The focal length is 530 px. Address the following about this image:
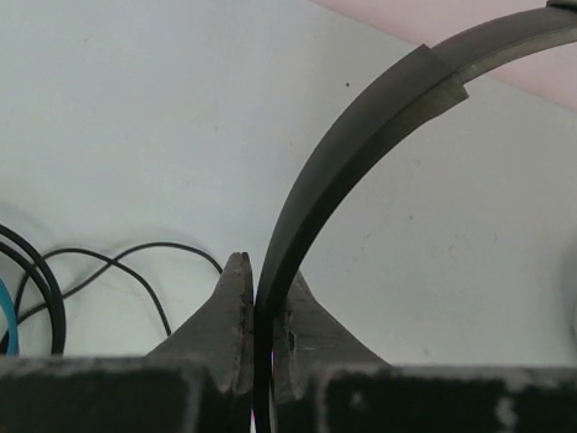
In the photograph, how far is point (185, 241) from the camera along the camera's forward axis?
44.9cm

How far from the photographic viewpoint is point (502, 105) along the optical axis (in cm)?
67.1

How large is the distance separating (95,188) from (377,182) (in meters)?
0.28

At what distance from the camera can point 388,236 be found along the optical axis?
526 mm

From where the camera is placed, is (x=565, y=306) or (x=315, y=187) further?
(x=565, y=306)

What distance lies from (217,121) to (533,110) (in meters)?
0.43

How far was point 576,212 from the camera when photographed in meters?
0.64

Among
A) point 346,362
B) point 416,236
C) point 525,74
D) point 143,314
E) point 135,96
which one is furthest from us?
point 525,74

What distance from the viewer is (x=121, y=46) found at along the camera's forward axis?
507 mm

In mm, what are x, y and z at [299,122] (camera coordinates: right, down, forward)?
(11, -97, 545)

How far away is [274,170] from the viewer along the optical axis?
1.677 feet

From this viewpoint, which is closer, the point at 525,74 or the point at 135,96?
the point at 135,96

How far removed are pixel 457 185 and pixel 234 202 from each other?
0.846ft

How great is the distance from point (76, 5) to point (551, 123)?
58.5 centimetres

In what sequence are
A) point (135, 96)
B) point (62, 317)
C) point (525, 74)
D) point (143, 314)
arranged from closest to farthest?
point (62, 317)
point (143, 314)
point (135, 96)
point (525, 74)

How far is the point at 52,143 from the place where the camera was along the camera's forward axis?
1.454 ft

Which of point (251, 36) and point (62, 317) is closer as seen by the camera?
point (62, 317)

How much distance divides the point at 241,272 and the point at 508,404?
0.10 meters

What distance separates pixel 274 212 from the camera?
0.49m

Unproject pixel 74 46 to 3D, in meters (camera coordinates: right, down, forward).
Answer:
(-0.202, -0.161, 0.489)

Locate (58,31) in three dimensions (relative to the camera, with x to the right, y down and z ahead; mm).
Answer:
(-218, -176, 490)

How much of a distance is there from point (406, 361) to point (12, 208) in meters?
0.36

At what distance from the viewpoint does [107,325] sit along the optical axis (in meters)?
0.40
